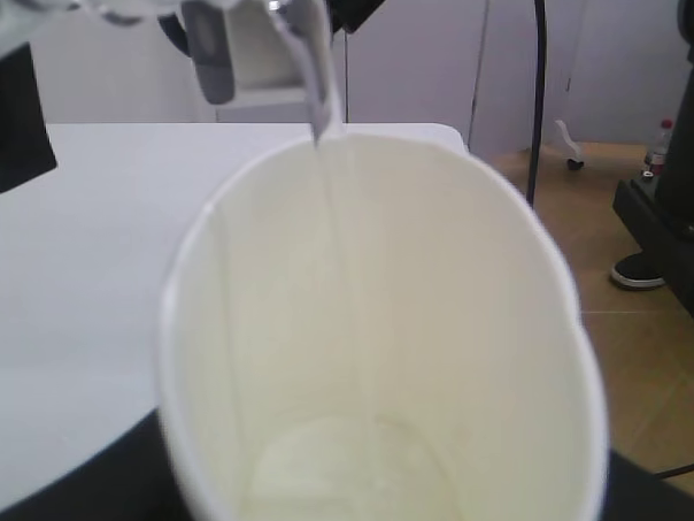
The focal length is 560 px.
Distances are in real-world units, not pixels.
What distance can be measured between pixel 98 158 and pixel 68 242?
0.131 meters

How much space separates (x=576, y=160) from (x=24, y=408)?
1.935 m

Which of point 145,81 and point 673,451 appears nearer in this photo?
point 673,451

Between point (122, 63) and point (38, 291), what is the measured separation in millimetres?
956

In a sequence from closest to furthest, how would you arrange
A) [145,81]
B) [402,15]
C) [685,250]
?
[685,250] → [145,81] → [402,15]

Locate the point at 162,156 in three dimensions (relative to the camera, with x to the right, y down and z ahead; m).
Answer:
(-0.161, -0.090, 0.490)

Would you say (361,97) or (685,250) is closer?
(685,250)

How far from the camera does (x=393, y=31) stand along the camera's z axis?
153.3cm

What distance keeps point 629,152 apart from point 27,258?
2.041 meters

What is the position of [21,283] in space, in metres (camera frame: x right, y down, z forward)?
(-0.201, 0.014, 0.351)

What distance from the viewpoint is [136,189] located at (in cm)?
44.5

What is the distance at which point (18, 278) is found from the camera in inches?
14.00

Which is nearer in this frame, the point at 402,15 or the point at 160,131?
the point at 160,131

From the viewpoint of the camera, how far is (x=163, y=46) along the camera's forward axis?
1278 mm

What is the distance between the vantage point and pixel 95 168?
1.558 ft

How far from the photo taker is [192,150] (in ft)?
1.640

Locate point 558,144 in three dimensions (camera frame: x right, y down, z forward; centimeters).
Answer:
(73.4, -40.3, 196.3)

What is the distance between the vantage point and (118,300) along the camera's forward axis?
337 mm

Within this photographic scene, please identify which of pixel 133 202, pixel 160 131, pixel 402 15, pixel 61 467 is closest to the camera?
pixel 61 467

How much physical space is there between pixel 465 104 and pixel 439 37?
0.735 feet

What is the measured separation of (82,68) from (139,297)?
0.900 m

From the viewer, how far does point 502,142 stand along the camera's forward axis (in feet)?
5.905

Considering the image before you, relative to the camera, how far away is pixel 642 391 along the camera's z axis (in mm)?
1138
